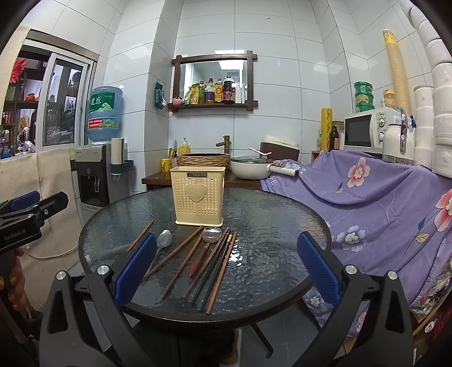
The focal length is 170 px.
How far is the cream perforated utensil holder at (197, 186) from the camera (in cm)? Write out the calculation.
True span ≈ 13.4 cm
Edges: (173, 195), (222, 196)
Span in pixels = √((222 - 173)² + (196 - 195)²) = 49 px
Depth = focal length · true span / span in pixels = 170 · 13.4 / 49 = 46.5 cm
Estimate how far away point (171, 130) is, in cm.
149.3
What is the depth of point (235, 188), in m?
0.900
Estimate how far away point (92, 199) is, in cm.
98.0
